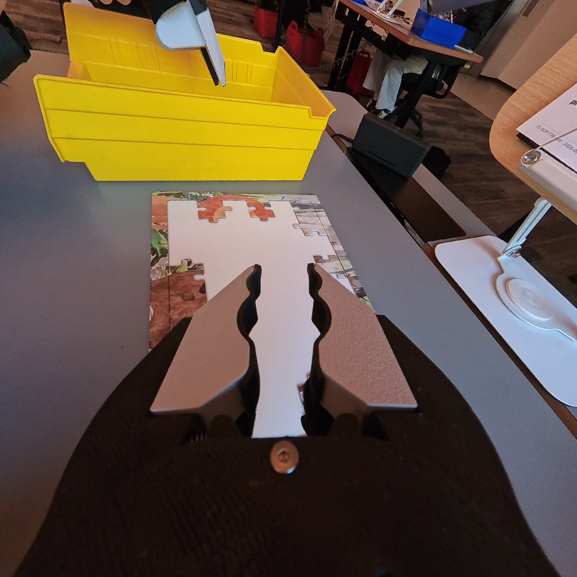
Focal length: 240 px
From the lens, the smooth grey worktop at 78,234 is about 23.5 cm away.
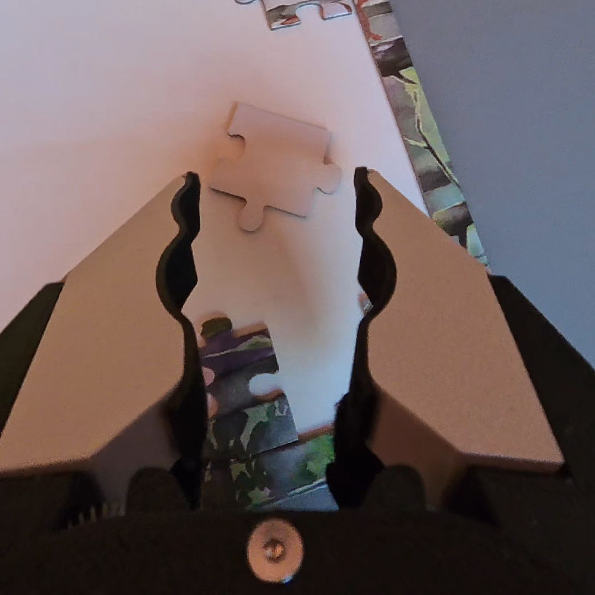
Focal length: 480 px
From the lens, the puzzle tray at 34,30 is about 15.6 cm away.
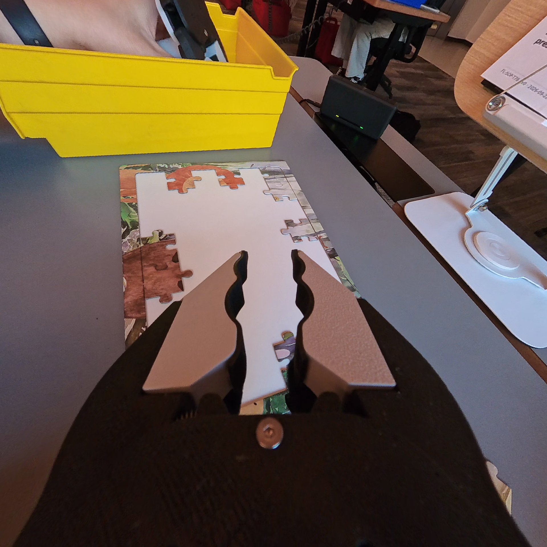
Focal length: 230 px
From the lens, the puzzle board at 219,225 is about 25.5 cm away.
